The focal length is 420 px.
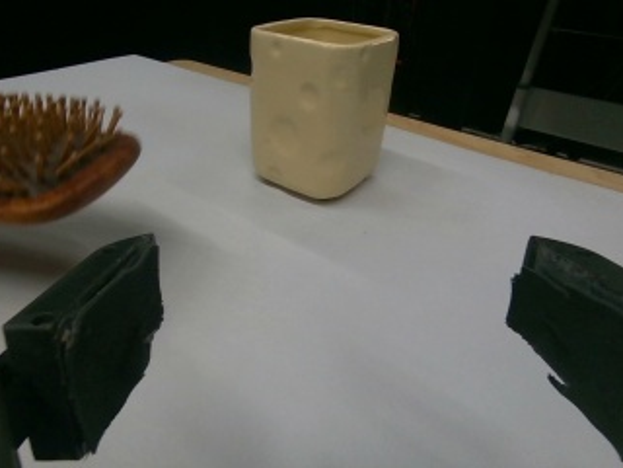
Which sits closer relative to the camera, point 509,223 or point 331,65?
point 331,65

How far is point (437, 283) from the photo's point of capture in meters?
0.249

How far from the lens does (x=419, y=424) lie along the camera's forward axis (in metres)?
0.175

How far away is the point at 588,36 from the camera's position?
144.7 centimetres

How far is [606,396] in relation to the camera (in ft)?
0.239

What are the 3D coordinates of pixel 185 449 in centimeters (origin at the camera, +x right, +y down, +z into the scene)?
(-4.8, 8.2, 15.8)

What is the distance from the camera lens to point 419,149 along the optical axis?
0.409 metres

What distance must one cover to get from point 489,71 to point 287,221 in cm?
154.5

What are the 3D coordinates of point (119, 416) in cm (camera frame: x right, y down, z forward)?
(-7.7, 7.3, 16.6)

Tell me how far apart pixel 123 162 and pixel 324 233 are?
13.2cm

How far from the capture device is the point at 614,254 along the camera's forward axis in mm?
285

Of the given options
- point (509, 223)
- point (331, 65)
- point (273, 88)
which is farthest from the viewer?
point (509, 223)

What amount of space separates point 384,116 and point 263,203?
0.357 ft

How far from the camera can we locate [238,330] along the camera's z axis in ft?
0.683

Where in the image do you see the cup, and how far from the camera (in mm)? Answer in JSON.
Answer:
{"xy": [320, 104], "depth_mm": 267}

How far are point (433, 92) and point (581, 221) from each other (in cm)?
158.0

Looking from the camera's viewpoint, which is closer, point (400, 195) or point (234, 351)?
point (234, 351)

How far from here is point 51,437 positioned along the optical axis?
6.3cm
